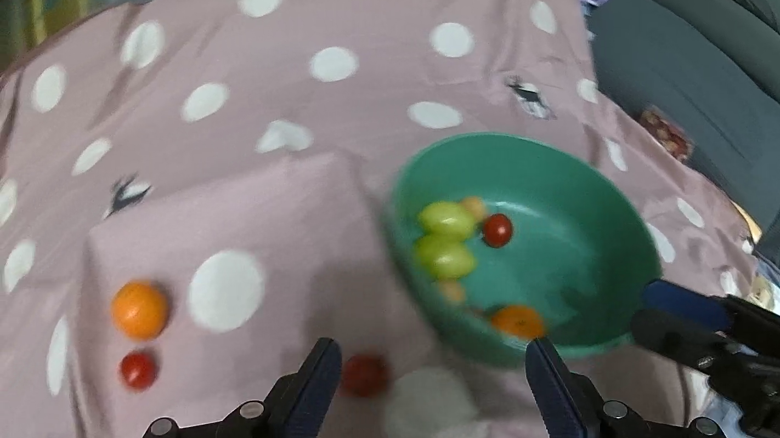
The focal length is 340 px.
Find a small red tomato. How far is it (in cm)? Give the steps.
Location: (498, 227)
Edge pixels: (497, 214), (497, 247)
Size in pixels = 247 − 214 = 33 px
Physical size ≈ 2.9 cm
Depth = focal length × physical size / size in pixels = 340 × 2.9 / 33 = 29.9 cm
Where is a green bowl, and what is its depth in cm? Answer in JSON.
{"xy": [580, 256], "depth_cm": 30.6}
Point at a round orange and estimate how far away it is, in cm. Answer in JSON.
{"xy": [519, 320], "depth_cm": 22.0}
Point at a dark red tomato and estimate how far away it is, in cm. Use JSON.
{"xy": [363, 373], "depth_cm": 19.4}
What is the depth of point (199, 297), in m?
0.222
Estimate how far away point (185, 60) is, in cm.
33.7
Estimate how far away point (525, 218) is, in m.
0.325
